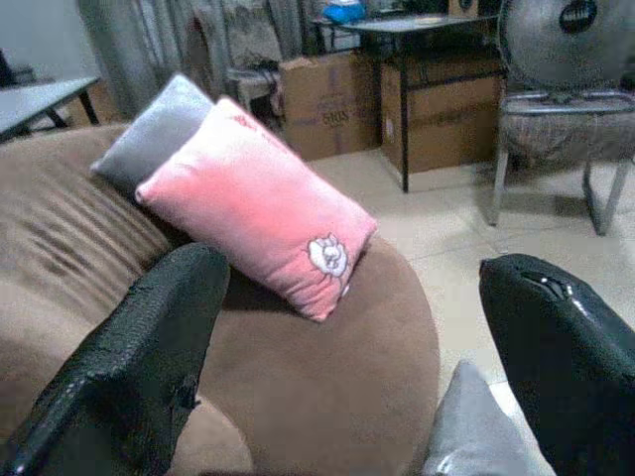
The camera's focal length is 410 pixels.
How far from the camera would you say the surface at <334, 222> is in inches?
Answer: 28.9
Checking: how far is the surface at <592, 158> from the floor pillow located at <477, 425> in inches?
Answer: 45.3
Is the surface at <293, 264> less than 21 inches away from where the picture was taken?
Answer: no
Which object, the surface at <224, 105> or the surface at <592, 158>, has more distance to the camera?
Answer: surface at <592, 158>
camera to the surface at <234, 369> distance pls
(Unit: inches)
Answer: 25.6
